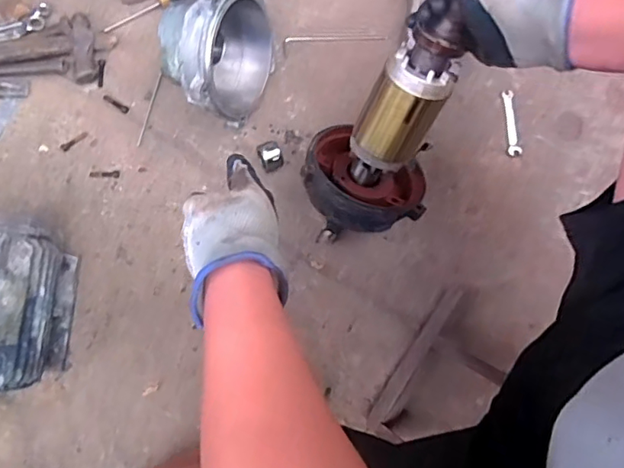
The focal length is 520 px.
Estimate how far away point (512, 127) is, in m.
0.889
